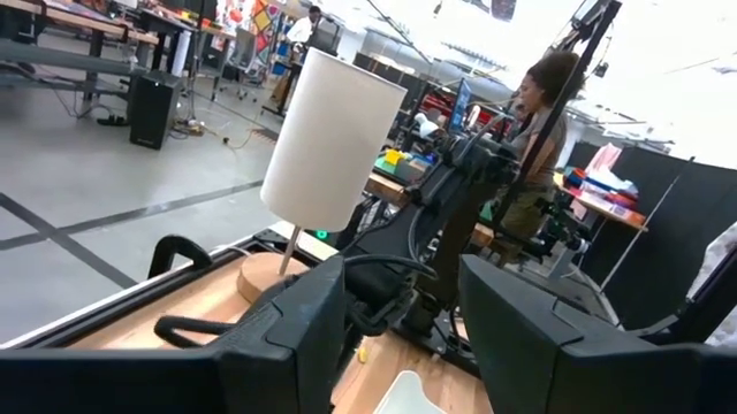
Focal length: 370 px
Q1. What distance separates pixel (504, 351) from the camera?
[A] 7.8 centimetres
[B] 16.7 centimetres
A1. [A] 7.8 centimetres

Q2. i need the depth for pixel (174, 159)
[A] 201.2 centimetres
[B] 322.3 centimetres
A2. [B] 322.3 centimetres

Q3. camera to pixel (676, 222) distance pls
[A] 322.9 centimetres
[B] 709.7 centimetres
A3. [A] 322.9 centimetres

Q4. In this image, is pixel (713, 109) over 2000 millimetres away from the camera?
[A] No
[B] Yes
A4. [B] Yes

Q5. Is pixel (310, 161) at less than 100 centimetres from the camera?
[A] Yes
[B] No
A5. [A] Yes

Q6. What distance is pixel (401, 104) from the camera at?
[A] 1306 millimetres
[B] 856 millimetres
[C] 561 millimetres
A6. [C] 561 millimetres

